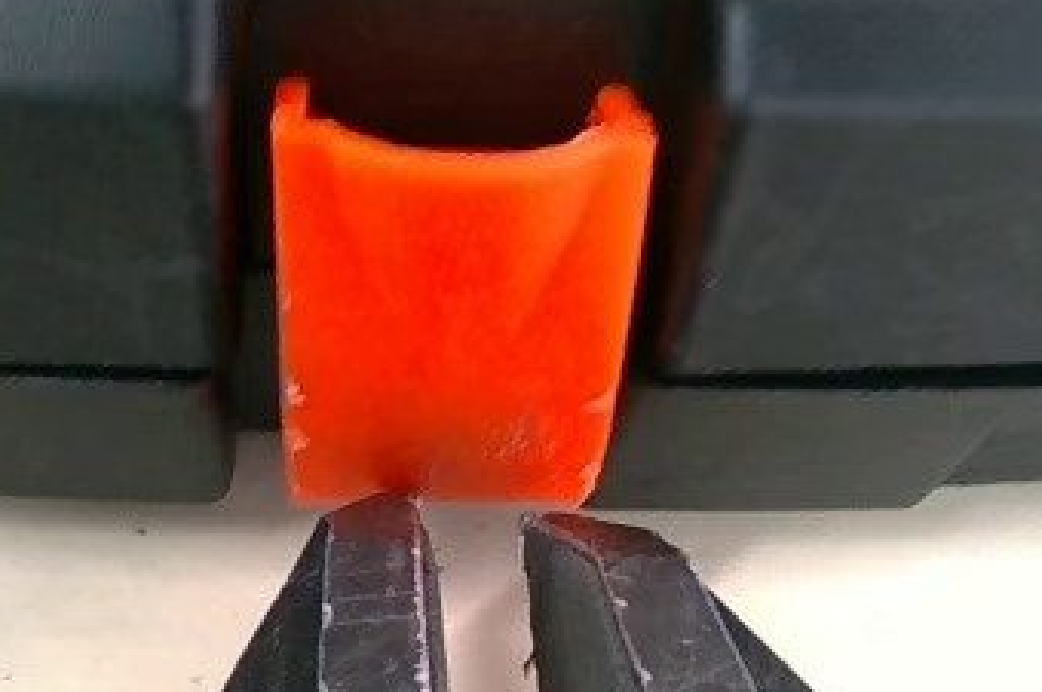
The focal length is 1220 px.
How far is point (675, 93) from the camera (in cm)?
7.9
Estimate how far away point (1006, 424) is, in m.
0.10
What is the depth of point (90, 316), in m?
0.09
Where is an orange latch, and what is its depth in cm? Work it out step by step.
Location: (452, 283)
Edges: (281, 290), (634, 294)
Apparent size = √((634 - 281)² + (294 - 290)²) = 353 px
Actual size ≈ 2.4 cm
Distance = focal length · actual size / apparent size = 1220 · 2.4 / 353 = 8.3 cm
